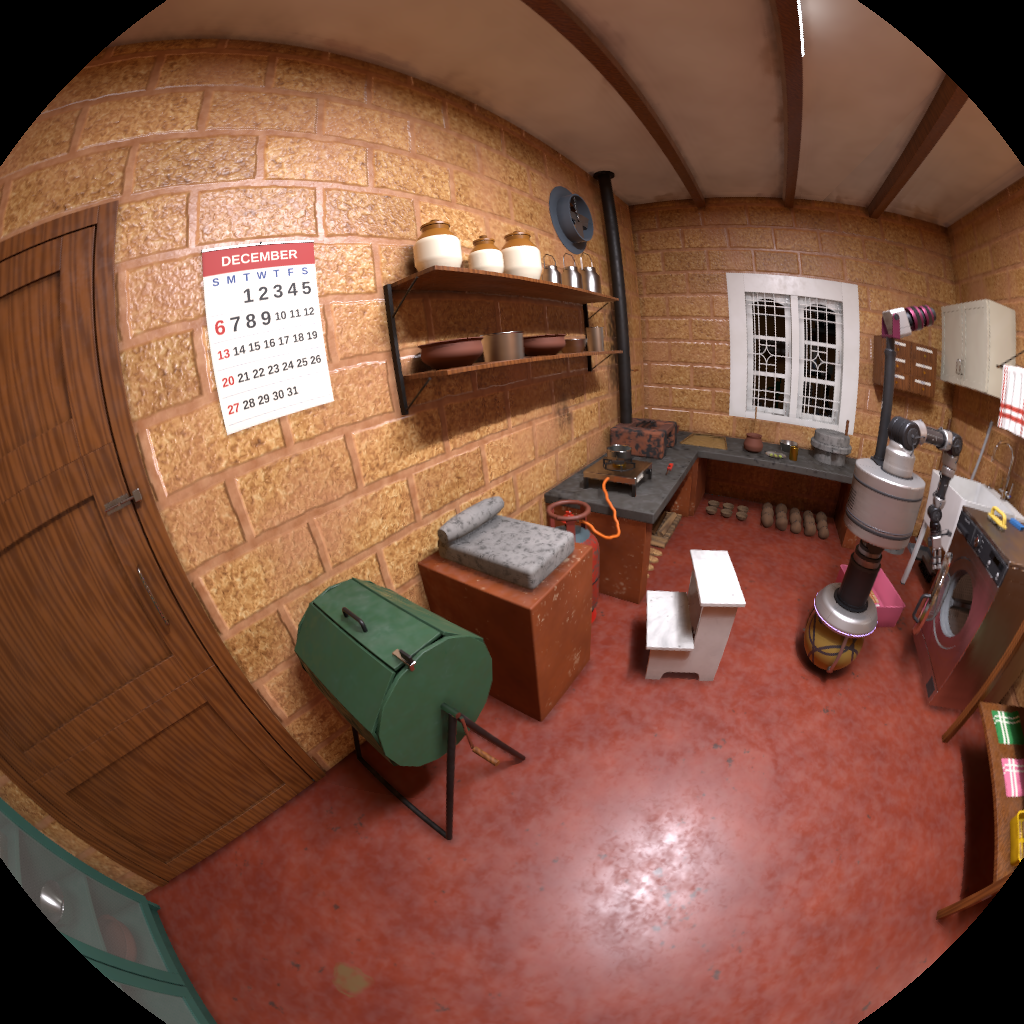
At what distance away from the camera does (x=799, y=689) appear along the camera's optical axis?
49.07 inches

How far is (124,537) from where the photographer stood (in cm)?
57.4

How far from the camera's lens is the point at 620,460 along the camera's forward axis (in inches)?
86.63

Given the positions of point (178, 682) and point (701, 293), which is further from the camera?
point (701, 293)

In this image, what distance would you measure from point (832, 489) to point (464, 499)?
3.234 metres

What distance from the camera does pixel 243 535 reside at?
88.2 centimetres

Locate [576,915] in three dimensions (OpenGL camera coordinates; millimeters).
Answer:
(199, -1243, -645)

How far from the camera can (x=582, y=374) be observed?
2283 millimetres

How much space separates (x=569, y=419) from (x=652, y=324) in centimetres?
169.0

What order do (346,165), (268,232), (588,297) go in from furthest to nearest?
(588,297) > (346,165) > (268,232)

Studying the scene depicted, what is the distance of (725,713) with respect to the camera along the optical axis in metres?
1.268

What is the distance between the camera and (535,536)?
4.517 feet

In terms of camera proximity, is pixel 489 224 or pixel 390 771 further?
pixel 489 224

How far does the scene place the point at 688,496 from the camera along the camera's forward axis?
2860 millimetres

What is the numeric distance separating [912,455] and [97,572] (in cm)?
261.8

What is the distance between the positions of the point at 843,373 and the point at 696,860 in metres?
3.425

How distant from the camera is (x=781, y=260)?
79.16 inches

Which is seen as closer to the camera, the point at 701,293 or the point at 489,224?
the point at 489,224

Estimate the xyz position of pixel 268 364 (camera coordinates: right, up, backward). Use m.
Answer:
(-0.691, 0.419, -0.842)

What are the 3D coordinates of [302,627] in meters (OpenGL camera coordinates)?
(-0.631, -0.348, -0.962)

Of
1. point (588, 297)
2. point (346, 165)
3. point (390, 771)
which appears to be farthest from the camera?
point (588, 297)

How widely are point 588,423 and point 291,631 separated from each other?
84.30 inches

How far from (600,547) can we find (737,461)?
4.710 feet
